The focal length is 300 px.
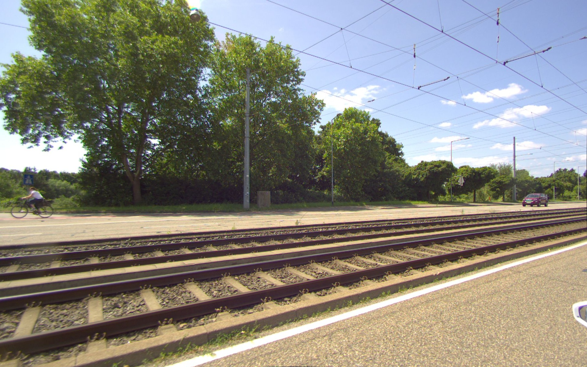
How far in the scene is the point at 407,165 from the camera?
47.6 m

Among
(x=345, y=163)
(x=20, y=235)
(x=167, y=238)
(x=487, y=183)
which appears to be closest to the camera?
(x=167, y=238)

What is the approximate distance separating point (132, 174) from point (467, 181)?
4565 centimetres

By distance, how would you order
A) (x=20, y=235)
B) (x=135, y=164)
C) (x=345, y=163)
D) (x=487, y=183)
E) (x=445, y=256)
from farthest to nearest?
(x=487, y=183)
(x=345, y=163)
(x=135, y=164)
(x=20, y=235)
(x=445, y=256)

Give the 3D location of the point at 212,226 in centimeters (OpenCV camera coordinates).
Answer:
(-340, 158, 1221)

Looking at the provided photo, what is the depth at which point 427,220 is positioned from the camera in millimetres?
15736

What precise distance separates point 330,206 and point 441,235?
1805 centimetres

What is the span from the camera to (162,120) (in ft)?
91.9

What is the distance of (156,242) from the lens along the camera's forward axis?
8.41m

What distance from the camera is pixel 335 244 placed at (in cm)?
812

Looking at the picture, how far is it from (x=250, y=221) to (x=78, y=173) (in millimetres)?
21180

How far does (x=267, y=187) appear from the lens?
2887 centimetres

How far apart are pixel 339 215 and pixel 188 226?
882cm

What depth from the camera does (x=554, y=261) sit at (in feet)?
20.7

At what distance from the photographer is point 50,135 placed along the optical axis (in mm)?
26354

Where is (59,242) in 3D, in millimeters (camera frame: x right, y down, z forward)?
(-6467, 1507, 8249)

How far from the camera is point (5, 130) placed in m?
21.7

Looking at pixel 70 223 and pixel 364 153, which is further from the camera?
pixel 364 153

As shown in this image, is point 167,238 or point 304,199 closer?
point 167,238

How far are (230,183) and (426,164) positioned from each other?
2562cm

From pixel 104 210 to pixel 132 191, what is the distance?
15.4 ft

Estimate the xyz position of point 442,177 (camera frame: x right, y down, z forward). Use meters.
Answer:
(21.01, -1.11, 43.05)
